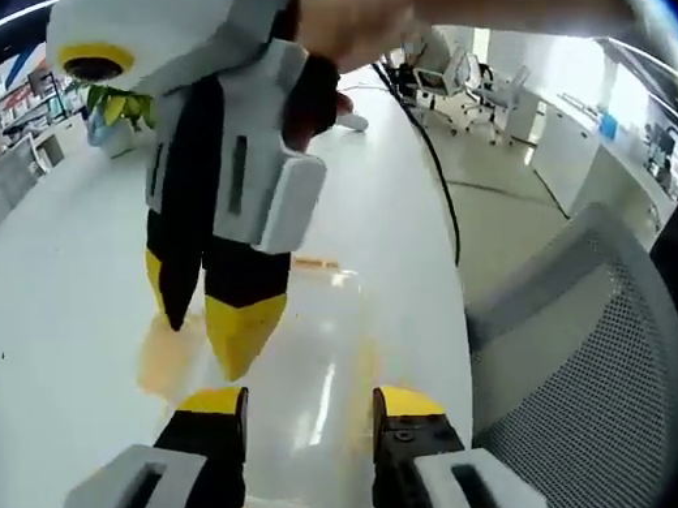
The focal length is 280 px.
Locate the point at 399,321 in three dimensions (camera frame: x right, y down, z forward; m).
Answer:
(0.057, 0.062, 0.247)

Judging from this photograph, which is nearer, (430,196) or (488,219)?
(430,196)

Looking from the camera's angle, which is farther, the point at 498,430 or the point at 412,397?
the point at 498,430

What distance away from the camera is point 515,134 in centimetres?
276.9

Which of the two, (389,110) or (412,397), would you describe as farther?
(389,110)

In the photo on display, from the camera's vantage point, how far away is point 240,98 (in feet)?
0.246

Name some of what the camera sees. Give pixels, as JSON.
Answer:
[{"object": "yellow latch", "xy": [166, 353]}, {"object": "grey mesh chair", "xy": [591, 369]}, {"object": "clear container", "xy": [291, 383]}]

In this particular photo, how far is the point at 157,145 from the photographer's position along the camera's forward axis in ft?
0.356

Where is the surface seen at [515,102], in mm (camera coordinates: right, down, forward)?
(2134, -1785, 2403)

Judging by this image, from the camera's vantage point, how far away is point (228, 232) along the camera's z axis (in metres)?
0.084

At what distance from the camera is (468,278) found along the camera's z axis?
55.28 inches

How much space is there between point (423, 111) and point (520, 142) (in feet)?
4.609

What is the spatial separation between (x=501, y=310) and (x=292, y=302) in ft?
0.656

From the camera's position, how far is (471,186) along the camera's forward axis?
6.566 ft

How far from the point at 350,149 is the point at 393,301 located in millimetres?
319

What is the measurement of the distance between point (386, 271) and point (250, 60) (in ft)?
0.806

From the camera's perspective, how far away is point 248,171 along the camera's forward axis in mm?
78

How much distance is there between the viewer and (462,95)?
381.0 cm
